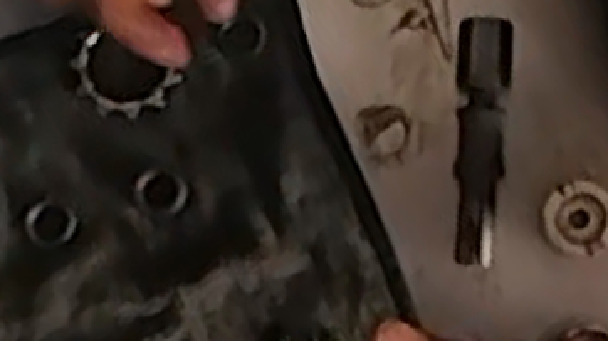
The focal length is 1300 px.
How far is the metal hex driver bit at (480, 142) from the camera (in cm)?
50.6
